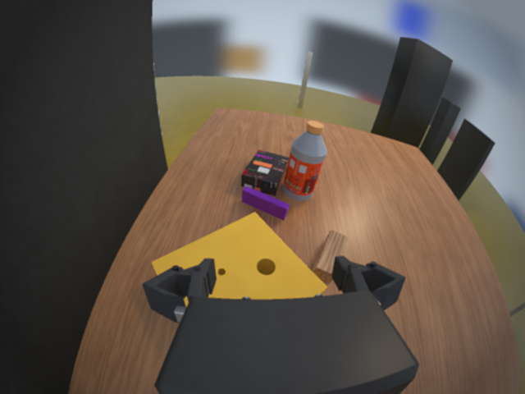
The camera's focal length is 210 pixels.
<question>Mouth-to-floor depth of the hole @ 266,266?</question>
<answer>4 cm.</answer>
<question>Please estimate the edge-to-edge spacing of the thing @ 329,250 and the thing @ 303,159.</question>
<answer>10 cm.</answer>
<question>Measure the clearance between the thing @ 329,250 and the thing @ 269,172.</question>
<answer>14 cm.</answer>
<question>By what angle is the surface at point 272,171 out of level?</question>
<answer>0 deg.</answer>
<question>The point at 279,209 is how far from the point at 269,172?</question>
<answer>10 cm.</answer>
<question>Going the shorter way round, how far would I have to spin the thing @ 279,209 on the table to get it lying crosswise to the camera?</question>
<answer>27 deg.</answer>
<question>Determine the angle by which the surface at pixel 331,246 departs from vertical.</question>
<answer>90 deg.</answer>
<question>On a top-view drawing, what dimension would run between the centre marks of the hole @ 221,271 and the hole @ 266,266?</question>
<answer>6 cm.</answer>
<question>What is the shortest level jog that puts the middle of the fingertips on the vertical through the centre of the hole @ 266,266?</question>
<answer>6 cm.</answer>
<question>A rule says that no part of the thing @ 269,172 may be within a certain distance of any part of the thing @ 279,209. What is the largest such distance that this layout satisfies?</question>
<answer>3 cm.</answer>
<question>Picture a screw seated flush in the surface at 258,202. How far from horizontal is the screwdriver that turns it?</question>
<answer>1 deg.</answer>
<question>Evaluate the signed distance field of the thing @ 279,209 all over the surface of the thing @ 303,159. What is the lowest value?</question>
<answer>5 cm.</answer>
